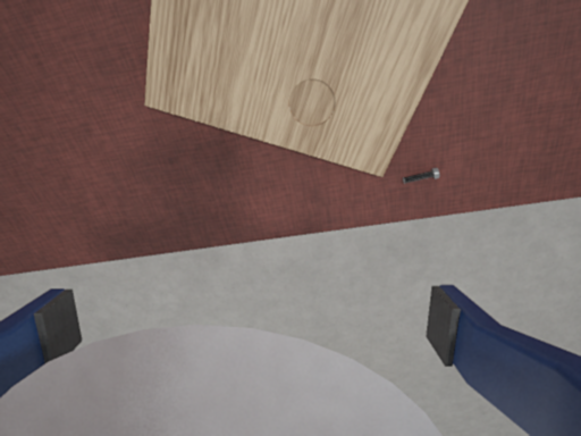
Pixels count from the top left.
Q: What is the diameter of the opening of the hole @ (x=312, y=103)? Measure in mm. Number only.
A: 35
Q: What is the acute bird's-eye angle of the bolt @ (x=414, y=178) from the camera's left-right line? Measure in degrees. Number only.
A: 17
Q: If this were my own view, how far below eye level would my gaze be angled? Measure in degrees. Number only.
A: 58
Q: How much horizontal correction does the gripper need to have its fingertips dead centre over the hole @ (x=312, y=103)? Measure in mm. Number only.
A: 21
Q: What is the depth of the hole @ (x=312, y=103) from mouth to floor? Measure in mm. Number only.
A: 4
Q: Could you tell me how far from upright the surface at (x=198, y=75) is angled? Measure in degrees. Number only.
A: 90
